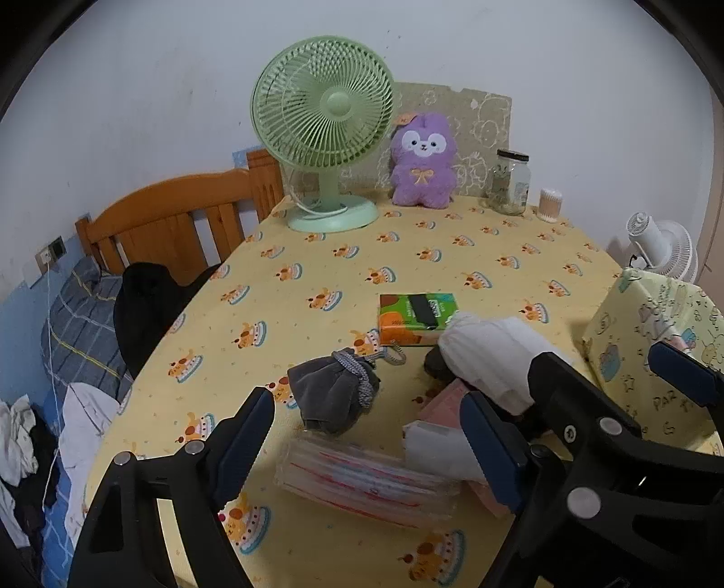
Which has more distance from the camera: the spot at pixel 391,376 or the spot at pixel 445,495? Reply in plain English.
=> Probably the spot at pixel 391,376.
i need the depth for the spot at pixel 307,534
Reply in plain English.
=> Estimated at 126 mm.
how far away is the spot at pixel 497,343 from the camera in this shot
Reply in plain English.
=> Depth: 153 mm.
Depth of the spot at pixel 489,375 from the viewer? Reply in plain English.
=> Estimated at 138 mm.
